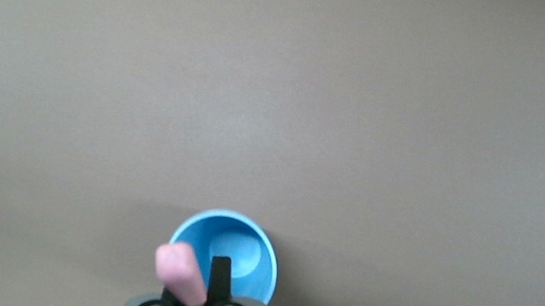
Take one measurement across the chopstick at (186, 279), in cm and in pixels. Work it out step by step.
Actual span ~ 1.1 cm
Opposite edges: (164, 287), (201, 275)
Span in pixels = sqrt((201 - 164)**2 + (287 - 275)**2) = 39 px
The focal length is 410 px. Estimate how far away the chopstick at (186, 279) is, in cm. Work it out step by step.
Distance = focal length * actual span / span in pixels = 410 * 1.1 / 39 = 11.6 cm
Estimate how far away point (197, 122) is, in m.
0.402
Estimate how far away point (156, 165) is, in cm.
40.1
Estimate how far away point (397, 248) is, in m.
0.367
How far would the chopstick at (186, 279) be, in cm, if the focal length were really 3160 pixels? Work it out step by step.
Distance = focal length * actual span / span in pixels = 3160 * 1.1 / 39 = 89.1 cm
